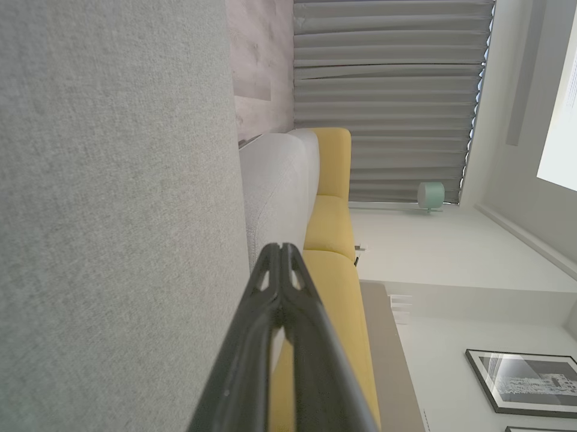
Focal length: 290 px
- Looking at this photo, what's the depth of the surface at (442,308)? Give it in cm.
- 197.0 centimeters
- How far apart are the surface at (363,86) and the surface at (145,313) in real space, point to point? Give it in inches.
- 140.7 inches
